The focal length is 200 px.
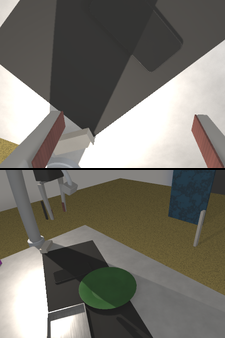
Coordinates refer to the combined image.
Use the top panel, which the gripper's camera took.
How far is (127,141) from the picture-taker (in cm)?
44.2

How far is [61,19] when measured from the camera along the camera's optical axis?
1.107 ft

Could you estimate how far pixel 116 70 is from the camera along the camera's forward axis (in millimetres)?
369

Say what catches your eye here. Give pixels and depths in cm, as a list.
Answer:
- block [74, 141]: 42.5 cm

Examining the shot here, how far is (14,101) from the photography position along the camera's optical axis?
416 millimetres

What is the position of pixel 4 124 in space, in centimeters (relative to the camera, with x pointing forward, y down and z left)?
(44.7, 9.3, 24.2)

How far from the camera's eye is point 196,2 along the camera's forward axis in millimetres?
309

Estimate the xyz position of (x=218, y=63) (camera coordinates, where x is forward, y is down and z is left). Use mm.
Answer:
(348, -36, -192)

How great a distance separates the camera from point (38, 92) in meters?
0.402

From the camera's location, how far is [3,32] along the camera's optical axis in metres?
0.355

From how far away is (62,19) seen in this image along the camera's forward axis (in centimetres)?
33.7
